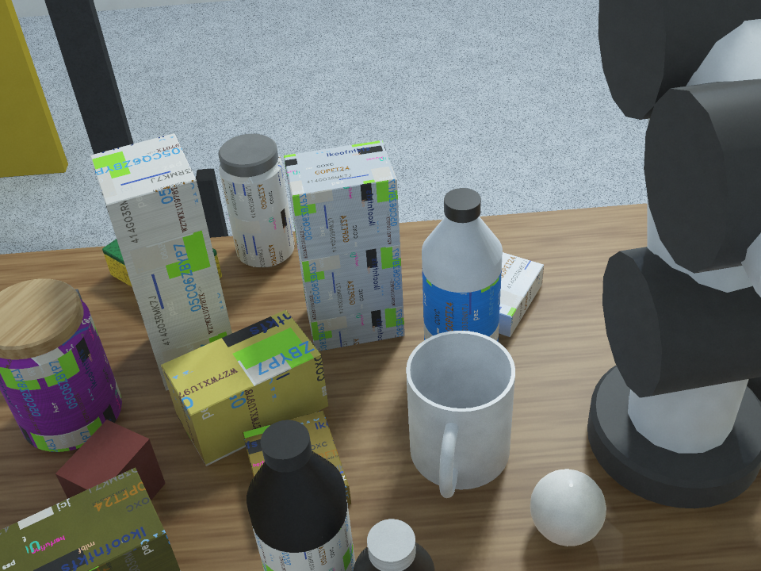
What's the distance from my viewpoint to the mug at [471, 431]? A rough figure will do. 68 centimeters
What's the distance from my viewpoint to the box at [348, 243]? A rough figure will do. 78 centimeters
What's the distance from my viewpoint to the bottle at [461, 270]? A rough figure will do. 74 centimeters
What's the distance from my viewpoint to point [470, 430]? A rough figure will do. 68 centimeters
What's the distance from my viewpoint to point [402, 219]? A rough figure will do. 245 centimeters
What's the distance from my viewpoint to point [475, 178]? A rough figure will do. 258 centimeters
How far is point [267, 465] from where the picture was taken? A rough figure will do. 56 centimeters
